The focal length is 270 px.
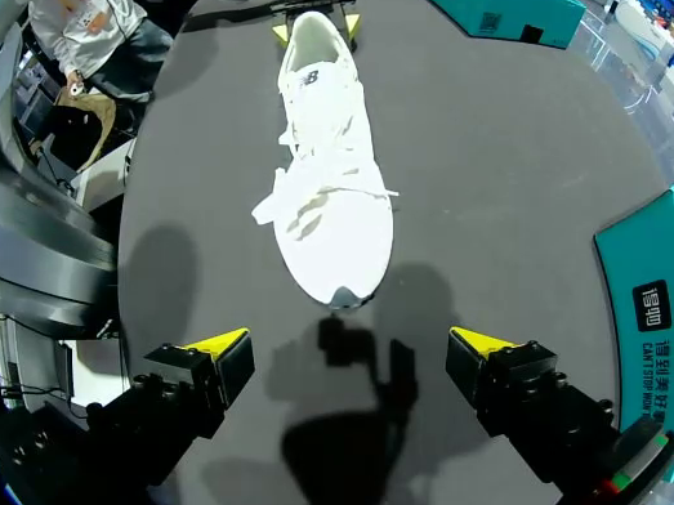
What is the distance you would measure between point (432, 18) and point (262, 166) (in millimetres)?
445

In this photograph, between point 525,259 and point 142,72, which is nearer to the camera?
point 525,259

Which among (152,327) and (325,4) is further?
(325,4)

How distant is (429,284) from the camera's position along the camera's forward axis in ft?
0.802

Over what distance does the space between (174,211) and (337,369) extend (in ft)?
0.857

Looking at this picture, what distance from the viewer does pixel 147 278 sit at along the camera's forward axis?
277 mm

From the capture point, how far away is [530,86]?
29.5 centimetres

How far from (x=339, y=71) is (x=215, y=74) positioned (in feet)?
0.996

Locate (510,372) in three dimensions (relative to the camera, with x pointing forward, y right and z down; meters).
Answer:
(0.062, 0.049, 0.036)

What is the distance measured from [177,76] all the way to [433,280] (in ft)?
1.840

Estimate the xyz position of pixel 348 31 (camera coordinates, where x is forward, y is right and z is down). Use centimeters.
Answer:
(28.5, 1.2, -30.1)

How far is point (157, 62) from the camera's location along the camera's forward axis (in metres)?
0.766

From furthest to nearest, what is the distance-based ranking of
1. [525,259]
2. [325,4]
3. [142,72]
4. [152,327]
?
1. [142,72]
2. [325,4]
3. [152,327]
4. [525,259]

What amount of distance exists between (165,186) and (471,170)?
38.2 cm

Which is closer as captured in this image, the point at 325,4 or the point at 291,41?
the point at 291,41

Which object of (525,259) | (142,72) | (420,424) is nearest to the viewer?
(420,424)

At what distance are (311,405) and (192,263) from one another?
0.193 m

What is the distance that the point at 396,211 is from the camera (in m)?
0.266

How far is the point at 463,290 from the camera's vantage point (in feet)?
0.783

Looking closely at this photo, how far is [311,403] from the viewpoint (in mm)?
227

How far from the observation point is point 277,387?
9.22 inches

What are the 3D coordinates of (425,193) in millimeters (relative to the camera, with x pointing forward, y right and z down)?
(268, 91, -60)

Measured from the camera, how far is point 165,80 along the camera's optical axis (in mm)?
386
